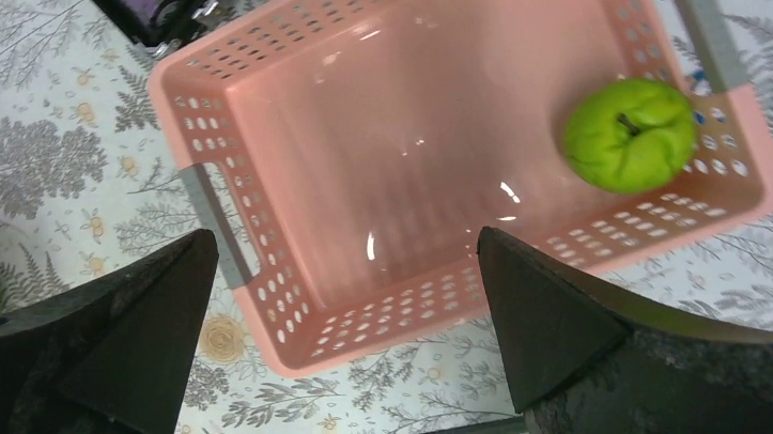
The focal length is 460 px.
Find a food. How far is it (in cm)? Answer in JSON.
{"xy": [629, 129], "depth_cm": 25.2}
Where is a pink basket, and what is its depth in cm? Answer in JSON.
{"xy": [373, 102], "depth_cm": 33.7}
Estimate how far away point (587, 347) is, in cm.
8.2
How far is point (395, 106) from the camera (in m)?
0.334
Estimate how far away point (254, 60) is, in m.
0.324
